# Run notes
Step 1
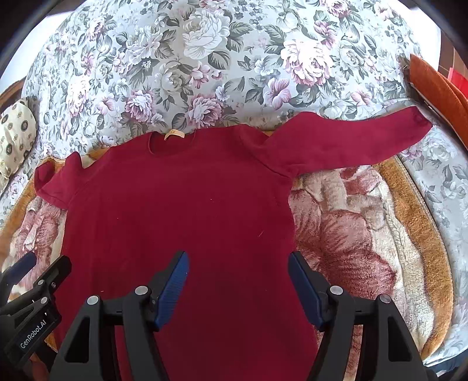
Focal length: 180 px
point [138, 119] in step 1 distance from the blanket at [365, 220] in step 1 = 47 cm
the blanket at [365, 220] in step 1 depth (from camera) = 20 cm
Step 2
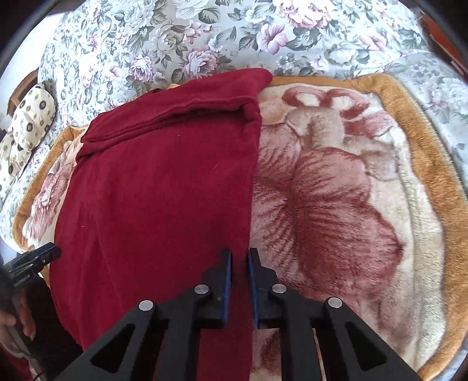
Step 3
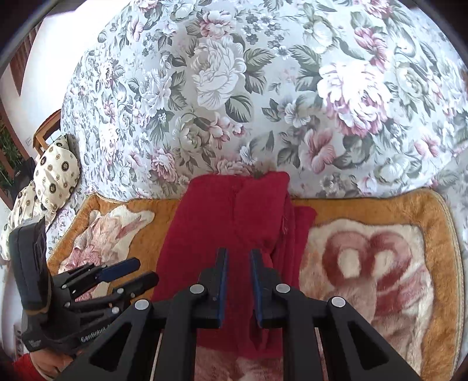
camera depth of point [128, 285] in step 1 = 15 cm
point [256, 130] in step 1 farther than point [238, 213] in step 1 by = 11 cm
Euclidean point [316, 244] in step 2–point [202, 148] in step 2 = 14 cm
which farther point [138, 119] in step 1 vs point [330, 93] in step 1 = point [138, 119] in step 1
